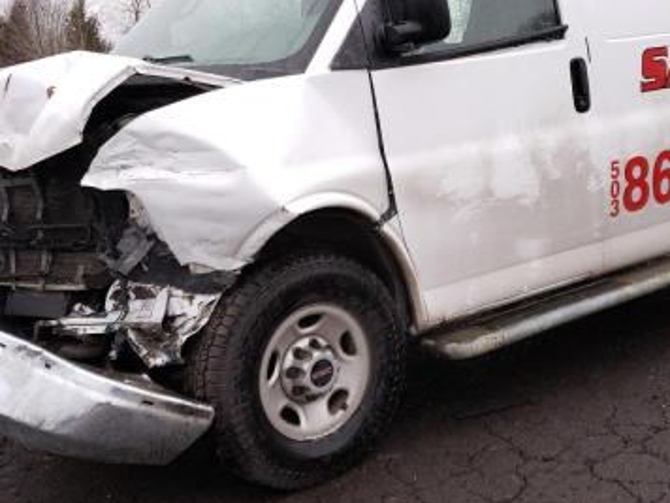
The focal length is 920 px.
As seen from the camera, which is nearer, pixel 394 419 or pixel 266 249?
pixel 266 249

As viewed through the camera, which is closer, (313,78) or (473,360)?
(313,78)

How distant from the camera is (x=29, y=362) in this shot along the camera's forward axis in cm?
309

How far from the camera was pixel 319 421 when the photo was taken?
11.7 feet

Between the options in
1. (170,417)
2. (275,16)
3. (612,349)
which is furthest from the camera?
(612,349)

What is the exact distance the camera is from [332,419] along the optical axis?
3602mm

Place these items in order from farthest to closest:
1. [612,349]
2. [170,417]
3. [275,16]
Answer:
[612,349], [275,16], [170,417]

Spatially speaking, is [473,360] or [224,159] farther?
[473,360]

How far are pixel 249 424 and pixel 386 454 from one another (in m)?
0.79

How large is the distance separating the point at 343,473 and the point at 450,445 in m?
0.51

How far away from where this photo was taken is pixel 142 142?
3125mm

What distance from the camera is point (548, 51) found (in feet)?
13.1

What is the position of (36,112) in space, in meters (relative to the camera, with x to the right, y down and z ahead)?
(-1.05, -0.49, 3.28)

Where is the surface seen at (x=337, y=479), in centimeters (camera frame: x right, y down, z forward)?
(1, 89, 365)

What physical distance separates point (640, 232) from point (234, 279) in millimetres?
2226

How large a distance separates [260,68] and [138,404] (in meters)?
1.33

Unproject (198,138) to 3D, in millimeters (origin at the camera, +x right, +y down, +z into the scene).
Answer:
(-453, -377, 3073)

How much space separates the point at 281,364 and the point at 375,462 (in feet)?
2.19

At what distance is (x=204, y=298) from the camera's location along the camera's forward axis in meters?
3.21

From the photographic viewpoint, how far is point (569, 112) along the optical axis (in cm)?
405

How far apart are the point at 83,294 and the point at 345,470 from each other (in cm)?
120

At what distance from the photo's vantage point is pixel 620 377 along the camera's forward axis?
4474 millimetres

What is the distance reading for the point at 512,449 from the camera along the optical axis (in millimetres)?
3804
